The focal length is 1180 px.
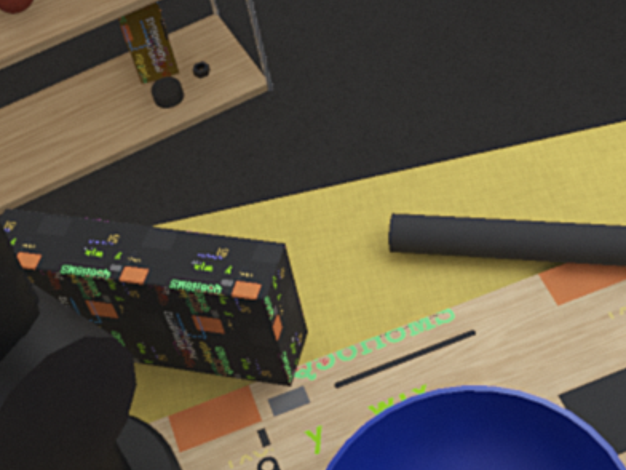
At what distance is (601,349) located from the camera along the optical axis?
0.668m

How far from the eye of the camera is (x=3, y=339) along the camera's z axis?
0.469 m

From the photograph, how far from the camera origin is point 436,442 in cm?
61.6

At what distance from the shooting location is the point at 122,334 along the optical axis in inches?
26.95

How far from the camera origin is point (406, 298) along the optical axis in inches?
28.00

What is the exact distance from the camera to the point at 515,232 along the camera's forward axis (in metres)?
0.699
